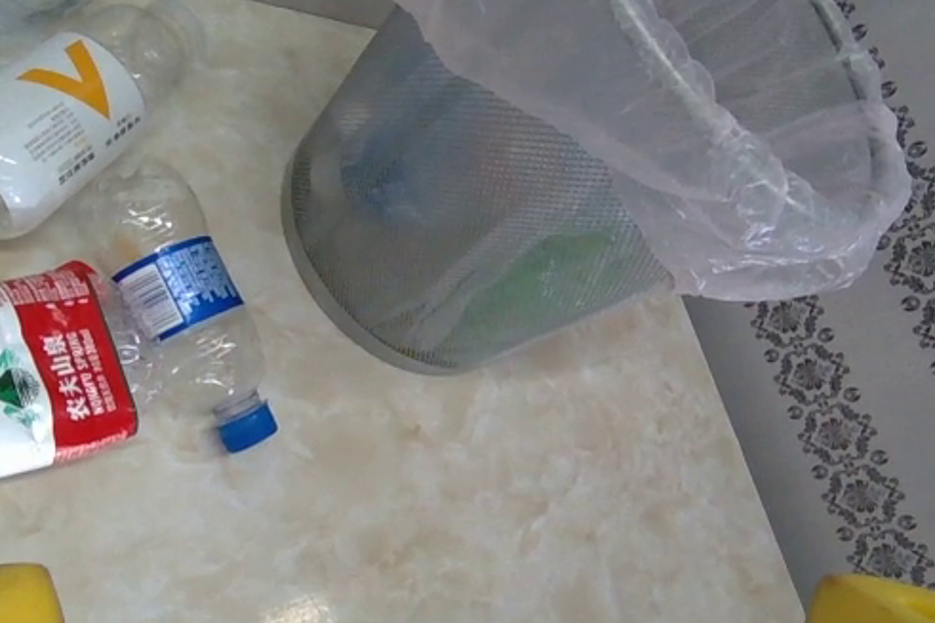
<question>If the right side of the image is trimmed away right up to the gripper, is the red bottle at [12, 395] removed?
A. no
B. yes</question>
<answer>A</answer>
<question>Would taping a card over the right half of the image leave the red bottle at [12, 395] mostly uncovered?
A. yes
B. no</question>
<answer>A</answer>
<question>Hit the small blue bottle at [183, 300] from its right side, as seen in the image: would it move toward the picture's middle?
A. yes
B. no</question>
<answer>B</answer>
<question>Which has less clearance from the photo's top edge, the red bottle at [12, 395] or the small blue bottle at [183, 300]?
A. the small blue bottle
B. the red bottle</question>
<answer>A</answer>
